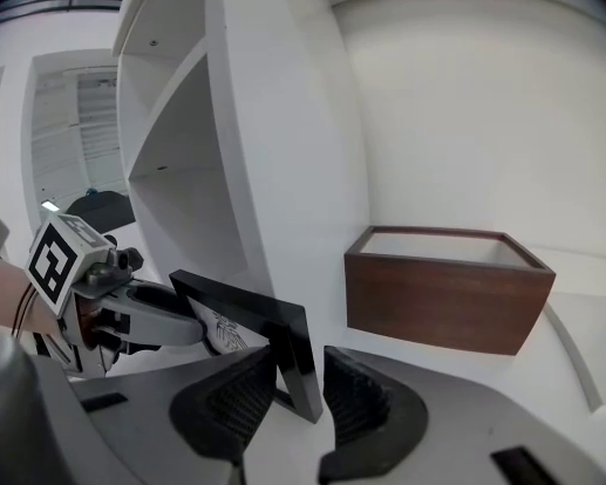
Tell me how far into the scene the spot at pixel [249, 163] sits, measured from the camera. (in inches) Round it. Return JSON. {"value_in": 3}
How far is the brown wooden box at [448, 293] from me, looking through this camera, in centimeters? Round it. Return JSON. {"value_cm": 12}
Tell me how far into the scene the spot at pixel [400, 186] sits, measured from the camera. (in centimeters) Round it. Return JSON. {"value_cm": 24}
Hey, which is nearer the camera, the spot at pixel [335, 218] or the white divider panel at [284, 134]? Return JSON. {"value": "white divider panel at [284, 134]"}
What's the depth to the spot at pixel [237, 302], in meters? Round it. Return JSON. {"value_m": 0.10}
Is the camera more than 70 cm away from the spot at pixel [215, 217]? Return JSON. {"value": false}
